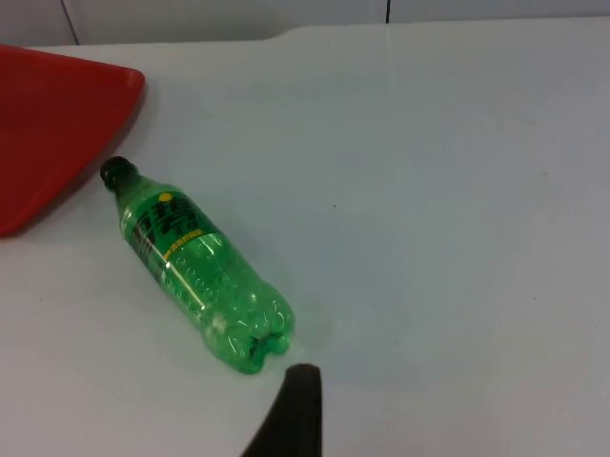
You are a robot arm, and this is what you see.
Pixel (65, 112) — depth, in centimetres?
62.6
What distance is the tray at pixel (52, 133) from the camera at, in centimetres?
60.6
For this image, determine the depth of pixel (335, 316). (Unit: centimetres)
45.5
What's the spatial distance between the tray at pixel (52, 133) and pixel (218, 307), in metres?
0.318
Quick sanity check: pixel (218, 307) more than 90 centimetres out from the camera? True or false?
False
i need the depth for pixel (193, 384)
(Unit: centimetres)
42.5
